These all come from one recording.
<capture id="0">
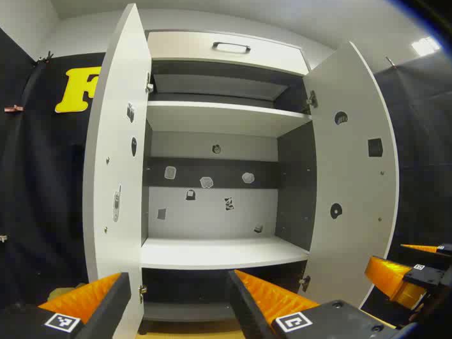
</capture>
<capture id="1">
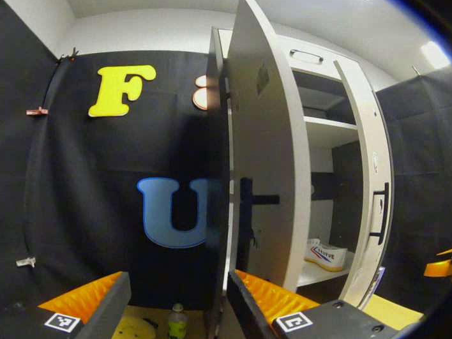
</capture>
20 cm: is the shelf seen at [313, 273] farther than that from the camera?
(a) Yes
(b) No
a
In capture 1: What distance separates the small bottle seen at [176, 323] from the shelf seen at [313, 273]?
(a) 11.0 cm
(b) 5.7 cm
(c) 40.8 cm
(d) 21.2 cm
c
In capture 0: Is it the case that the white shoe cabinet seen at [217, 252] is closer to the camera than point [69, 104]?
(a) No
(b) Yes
b
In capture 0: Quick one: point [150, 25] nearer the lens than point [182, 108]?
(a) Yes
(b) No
b
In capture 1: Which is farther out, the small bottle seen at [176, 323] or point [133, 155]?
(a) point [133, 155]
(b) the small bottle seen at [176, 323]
a
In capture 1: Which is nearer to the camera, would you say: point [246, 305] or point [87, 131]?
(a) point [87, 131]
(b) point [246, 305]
b
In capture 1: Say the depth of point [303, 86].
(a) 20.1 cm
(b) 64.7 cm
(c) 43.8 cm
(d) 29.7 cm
b
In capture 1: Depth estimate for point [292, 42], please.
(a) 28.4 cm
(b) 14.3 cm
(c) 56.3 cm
c
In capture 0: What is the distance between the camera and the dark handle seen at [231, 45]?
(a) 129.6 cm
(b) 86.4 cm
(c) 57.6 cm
c
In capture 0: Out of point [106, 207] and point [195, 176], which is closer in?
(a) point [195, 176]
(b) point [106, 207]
b
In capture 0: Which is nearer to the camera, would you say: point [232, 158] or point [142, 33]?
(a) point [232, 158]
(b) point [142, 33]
b
